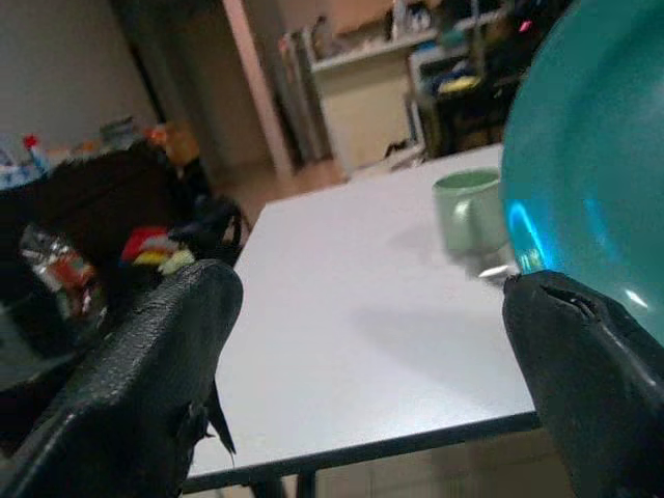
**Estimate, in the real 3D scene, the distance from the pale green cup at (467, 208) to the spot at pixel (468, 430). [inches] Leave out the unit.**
8.7

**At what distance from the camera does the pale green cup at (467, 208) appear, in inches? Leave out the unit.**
16.4

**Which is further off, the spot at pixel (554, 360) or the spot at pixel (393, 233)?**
spot at pixel (393, 233)

